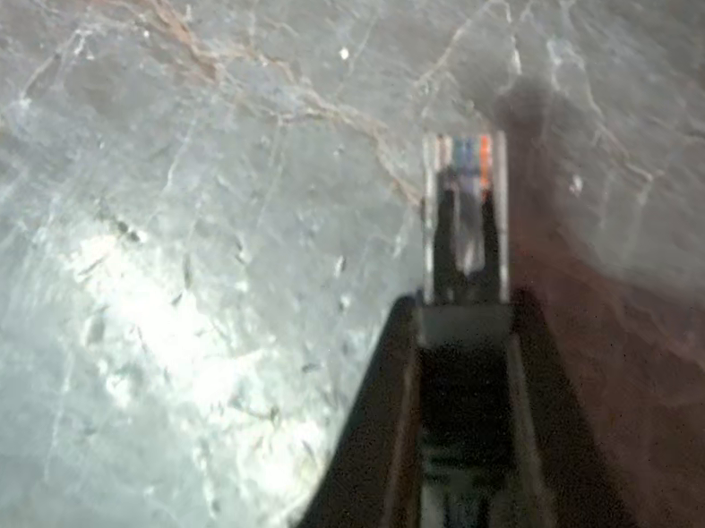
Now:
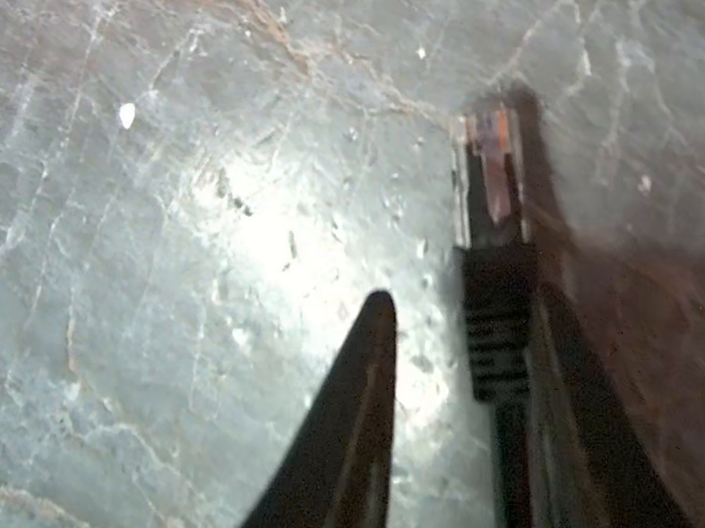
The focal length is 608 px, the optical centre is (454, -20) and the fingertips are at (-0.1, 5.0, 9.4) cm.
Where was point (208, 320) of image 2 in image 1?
[76, 369]
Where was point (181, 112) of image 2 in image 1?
[58, 123]
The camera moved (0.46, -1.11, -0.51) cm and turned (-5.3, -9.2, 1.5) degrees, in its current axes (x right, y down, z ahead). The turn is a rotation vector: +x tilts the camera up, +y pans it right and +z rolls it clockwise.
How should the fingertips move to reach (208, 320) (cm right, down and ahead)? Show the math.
Same point in image 1: (76, 369)
Lens distortion: small
Corrected for the turn = (76, 369) rotated by (5.3, 9.2, -1.5) degrees = (223, 276)
Parallax in y = 276 - 320 = -44 px
Pixels from centre = 276 - (-20) = 296 px
Depth = (focal length * move down - pixels from centre * move ahead) / parallax = (608 * (-1.11) - 296 * (-0.51)) / (-44) = (-674.88 - (-150.96)) / (-44) = -523.92 / (-44) = 11.9 cm
Right of the camera: about -4.8 cm
Down from the camera: about 6.3 cm
Offset = (right, down, depth) - fingertips = (-4.8, 6.3, 11.9) - (-0.1, 5.0, 9.4) = (-4.7, 1.3, 2.5) cm
Would closing now pinch that exact spot? no
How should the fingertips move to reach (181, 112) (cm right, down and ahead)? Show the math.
Same point in image 1: (58, 123)
Lens distortion: small
Corrected for the turn = (58, 123) rotated by (5.3, 9.2, -1.5) degrees = (193, 63)
Parallax in y = 63 - 112 = -49 px
Pixels from centre = 63 - (-20) = 83 px
Depth = (focal length * move down - pixels from centre * move ahead) / parallax = (608 * (-1.11) - 83 * (-0.51)) / (-49) = (-674.88 - (-42.33)) / (-49) = -632.55 / (-49) = 12.9 cm
Right of the camera: about -5.8 cm
Down from the camera: about 2.6 cm
Offset = (right, down, depth) - fingertips = (-5.8, 2.6, 12.9) - (-0.1, 5.0, 9.4) = (-5.7, -2.4, 3.5) cm
Would closing now pinch that exact spot? no
